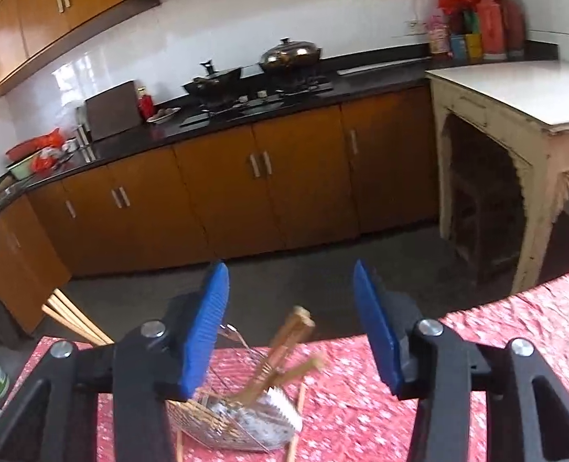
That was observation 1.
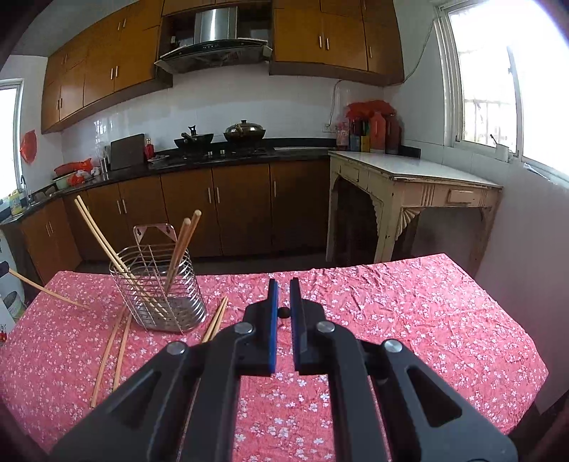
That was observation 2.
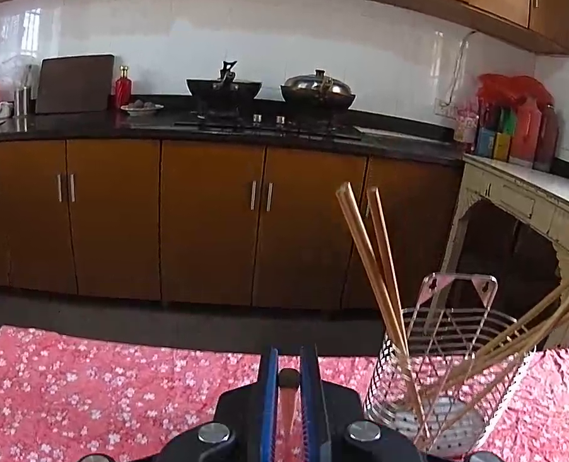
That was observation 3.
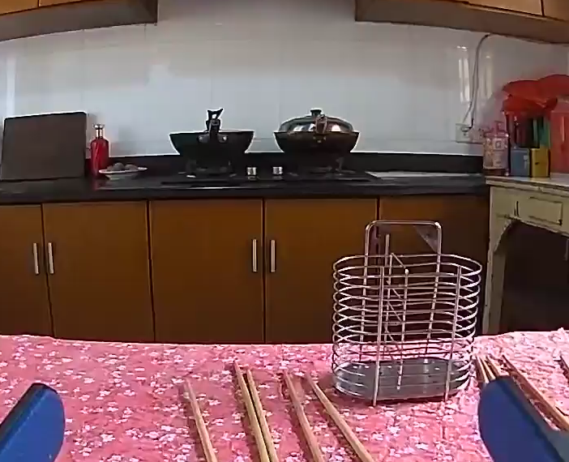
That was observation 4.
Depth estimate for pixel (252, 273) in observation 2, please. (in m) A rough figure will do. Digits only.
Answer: 1.5
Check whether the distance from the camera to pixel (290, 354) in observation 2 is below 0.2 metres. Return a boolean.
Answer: False
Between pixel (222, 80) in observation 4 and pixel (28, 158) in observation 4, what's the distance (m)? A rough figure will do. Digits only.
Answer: 0.9
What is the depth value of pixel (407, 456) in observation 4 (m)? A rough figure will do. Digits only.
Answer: 0.4
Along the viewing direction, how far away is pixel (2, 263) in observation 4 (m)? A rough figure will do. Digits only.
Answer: 1.6
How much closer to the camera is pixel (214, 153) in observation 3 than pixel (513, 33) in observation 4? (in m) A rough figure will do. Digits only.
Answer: 0.7
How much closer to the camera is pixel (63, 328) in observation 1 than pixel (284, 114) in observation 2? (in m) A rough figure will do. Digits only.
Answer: 0.3
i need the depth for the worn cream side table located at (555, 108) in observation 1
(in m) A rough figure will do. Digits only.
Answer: 0.5
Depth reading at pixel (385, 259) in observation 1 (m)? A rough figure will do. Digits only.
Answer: 1.4
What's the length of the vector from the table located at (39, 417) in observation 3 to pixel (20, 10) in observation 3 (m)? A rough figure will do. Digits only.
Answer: 2.2
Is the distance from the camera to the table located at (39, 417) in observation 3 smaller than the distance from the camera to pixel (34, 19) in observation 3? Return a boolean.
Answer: True
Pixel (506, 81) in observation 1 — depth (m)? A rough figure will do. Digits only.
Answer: 0.7
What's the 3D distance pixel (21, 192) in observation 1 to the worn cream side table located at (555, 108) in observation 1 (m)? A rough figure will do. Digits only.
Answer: 2.4
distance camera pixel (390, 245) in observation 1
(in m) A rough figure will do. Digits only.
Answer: 1.5
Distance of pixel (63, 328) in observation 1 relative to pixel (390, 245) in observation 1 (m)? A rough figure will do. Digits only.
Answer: 1.8
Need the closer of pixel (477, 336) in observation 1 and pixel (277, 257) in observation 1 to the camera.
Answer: pixel (477, 336) in observation 1
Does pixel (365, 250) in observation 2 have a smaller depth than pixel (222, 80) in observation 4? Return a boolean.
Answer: True
